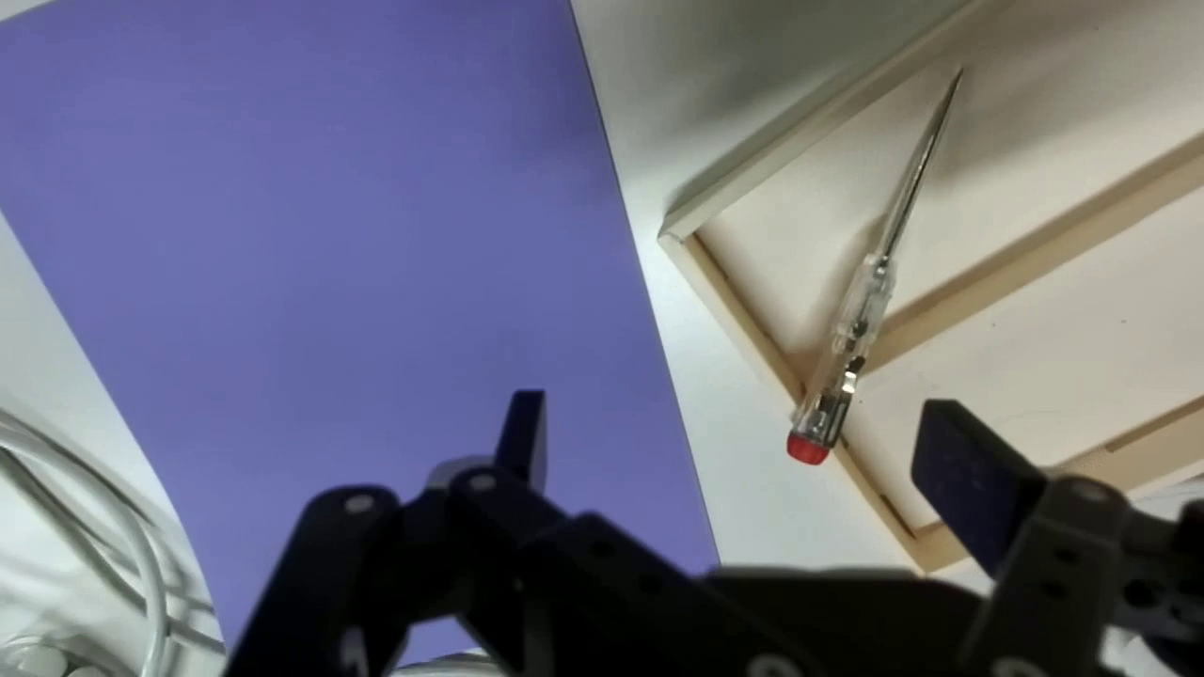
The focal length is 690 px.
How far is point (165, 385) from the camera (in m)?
0.319
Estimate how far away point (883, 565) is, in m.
0.311
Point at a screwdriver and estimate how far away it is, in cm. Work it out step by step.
Pixel: (821, 412)
Opposite edges: (802, 461), (936, 109)
Apparent size = sqrt((936 - 802)**2 + (461 - 109)**2) = 377 px
True size ~ 12.9 cm
Depth = focal length * true size / apparent size = 690 * 12.9 / 377 = 23.6 cm
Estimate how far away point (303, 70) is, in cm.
25.7
